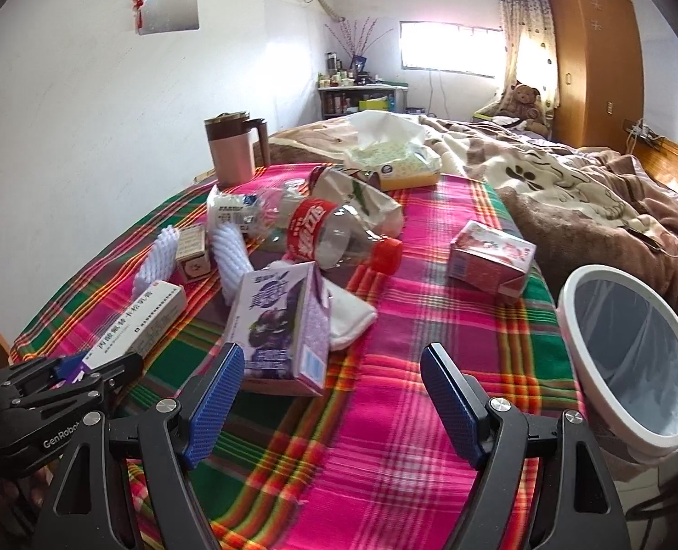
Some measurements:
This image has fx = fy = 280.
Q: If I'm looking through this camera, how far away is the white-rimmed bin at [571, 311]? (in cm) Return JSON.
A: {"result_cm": 18.6}
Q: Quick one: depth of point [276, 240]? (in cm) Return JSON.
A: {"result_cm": 30.3}
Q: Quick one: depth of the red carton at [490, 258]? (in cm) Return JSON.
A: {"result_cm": 20.2}
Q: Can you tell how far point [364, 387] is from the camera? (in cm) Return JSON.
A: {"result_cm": 15.9}
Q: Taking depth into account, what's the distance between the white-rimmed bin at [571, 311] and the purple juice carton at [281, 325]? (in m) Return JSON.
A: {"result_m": 0.239}
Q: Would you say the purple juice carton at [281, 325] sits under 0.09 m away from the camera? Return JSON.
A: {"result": false}
